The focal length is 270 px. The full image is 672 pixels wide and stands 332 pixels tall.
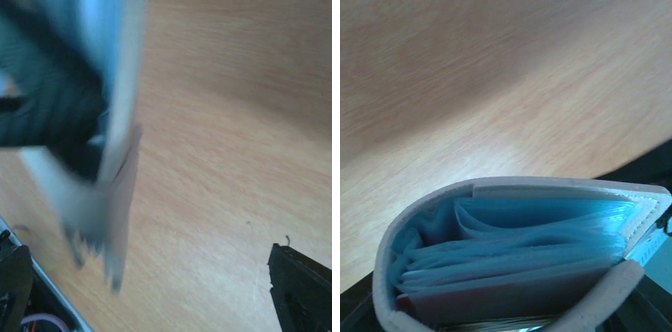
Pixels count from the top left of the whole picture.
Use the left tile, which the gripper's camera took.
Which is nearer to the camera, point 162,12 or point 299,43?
point 299,43

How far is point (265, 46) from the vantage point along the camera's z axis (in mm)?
213

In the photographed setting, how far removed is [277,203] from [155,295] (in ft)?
0.475

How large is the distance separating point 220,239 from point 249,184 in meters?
0.052

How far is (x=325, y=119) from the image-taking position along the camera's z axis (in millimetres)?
189

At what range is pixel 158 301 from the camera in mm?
258

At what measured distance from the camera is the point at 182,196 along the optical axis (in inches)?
9.74

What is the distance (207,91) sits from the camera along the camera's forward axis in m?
0.238

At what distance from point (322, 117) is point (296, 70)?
0.130ft

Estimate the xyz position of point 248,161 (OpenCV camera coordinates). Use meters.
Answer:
(0.064, -0.004, 0.216)

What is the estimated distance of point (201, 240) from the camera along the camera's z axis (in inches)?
9.30

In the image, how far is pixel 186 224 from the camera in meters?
0.245

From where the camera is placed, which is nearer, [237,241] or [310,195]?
[310,195]

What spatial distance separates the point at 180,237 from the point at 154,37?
197 millimetres

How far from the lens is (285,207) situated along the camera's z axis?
0.659ft

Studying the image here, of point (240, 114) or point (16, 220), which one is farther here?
point (16, 220)

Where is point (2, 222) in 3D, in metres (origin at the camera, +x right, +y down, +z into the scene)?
(-0.273, 0.094, 0.434)

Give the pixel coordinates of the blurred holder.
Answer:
(113,180)
